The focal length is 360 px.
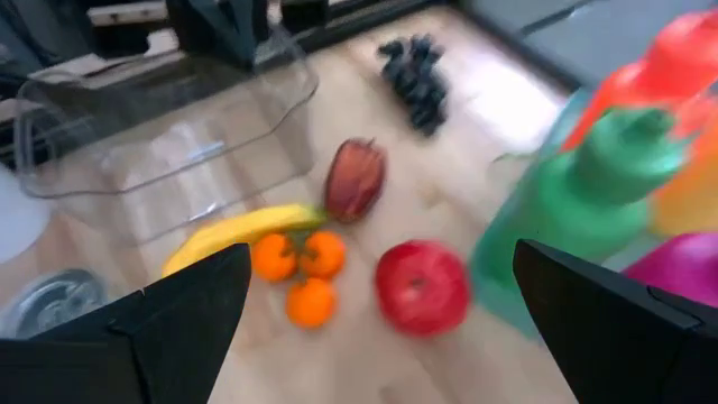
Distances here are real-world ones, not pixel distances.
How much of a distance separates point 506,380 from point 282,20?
1.155 ft

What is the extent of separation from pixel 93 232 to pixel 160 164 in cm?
9.9

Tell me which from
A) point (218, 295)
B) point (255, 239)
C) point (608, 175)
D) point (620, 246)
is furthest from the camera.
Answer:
point (255, 239)

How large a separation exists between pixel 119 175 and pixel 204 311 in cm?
41.0

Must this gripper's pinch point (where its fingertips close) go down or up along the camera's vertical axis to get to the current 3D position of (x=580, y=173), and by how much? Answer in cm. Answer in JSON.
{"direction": "up", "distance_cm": 3.5}

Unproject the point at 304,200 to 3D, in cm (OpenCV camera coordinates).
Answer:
(-5.5, -0.1, 38.8)

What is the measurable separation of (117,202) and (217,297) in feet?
1.252

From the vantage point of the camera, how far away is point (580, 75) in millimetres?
473

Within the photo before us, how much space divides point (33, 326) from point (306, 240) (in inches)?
8.94

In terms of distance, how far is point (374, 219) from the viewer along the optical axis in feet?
1.230

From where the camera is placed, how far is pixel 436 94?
1.417 feet

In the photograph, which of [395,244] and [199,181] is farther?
[199,181]

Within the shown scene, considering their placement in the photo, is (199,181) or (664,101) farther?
(199,181)

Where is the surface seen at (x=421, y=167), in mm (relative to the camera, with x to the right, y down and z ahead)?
(72, -38, 409)

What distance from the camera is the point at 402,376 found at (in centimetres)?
29.6

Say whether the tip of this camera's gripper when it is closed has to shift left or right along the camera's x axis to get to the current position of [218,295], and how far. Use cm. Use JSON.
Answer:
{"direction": "left", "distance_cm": 4.3}

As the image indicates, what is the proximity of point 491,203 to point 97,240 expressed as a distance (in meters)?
0.408

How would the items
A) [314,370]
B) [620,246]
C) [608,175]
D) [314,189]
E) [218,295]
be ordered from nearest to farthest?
[218,295]
[608,175]
[620,246]
[314,370]
[314,189]

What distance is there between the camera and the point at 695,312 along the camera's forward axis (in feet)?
0.208

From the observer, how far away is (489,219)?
37.4cm

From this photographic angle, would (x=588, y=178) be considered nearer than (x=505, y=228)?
Yes

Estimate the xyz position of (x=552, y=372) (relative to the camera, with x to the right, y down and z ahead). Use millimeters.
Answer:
(160, 140, 296)

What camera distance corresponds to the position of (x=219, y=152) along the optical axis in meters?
0.427

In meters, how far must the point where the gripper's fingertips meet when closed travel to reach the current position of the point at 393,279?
0.163

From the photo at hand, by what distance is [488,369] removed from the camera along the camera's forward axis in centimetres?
29.8

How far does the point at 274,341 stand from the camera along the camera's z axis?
12.26 inches

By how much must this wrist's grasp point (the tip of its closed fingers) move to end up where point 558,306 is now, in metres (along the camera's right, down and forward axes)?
(0.039, 0.007, -0.021)
